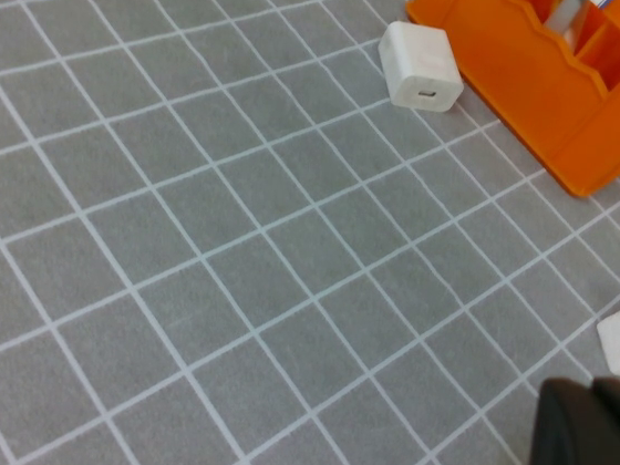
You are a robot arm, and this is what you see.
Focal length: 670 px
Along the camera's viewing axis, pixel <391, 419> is 33 centimetres out.
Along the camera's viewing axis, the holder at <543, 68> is 46 centimetres out.
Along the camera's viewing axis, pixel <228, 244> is 36 centimetres out.
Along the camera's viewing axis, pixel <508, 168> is 46 centimetres out.
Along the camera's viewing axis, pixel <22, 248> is 32 centimetres out.
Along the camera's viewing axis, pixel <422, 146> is 45 centimetres out.
